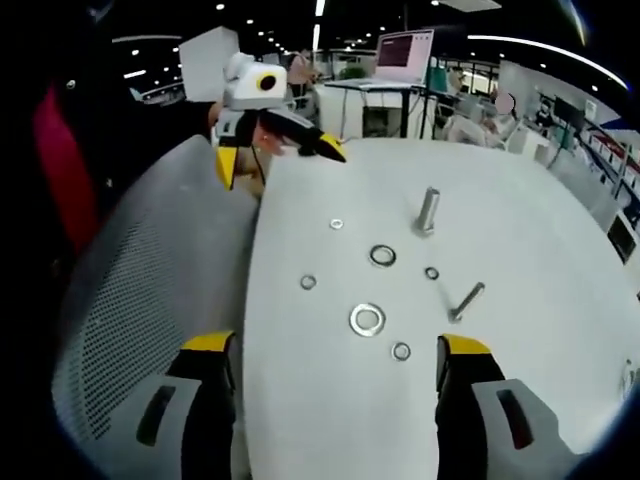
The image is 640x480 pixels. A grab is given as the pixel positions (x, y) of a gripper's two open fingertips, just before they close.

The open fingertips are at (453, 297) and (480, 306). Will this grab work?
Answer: Yes

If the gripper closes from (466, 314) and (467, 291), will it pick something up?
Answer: Yes

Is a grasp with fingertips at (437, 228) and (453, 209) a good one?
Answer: No

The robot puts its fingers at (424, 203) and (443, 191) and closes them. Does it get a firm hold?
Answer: No

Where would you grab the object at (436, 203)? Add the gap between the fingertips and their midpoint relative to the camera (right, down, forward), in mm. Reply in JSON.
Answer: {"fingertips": [[417, 198], [440, 224]], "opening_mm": 58, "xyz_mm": [130, -45, 252]}

